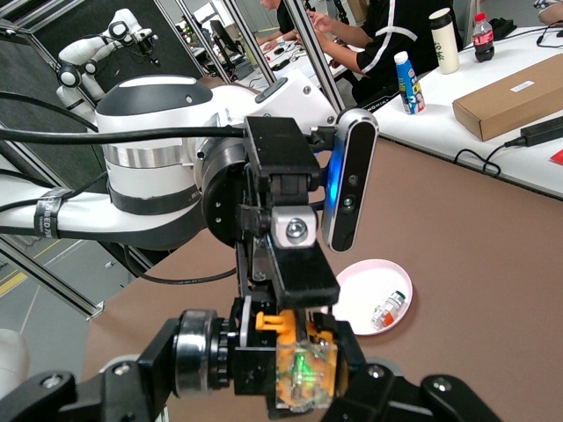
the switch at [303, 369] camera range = 5.1 in
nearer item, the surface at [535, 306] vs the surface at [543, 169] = the surface at [535, 306]
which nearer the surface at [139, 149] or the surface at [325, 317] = the surface at [325, 317]
